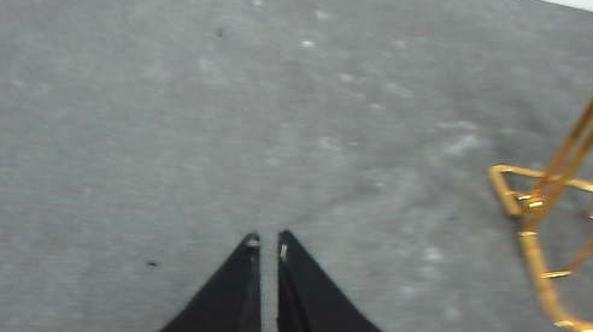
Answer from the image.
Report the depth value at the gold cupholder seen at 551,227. about 346 millimetres
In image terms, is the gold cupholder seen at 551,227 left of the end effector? nope
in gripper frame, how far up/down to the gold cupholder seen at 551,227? 115 millimetres down
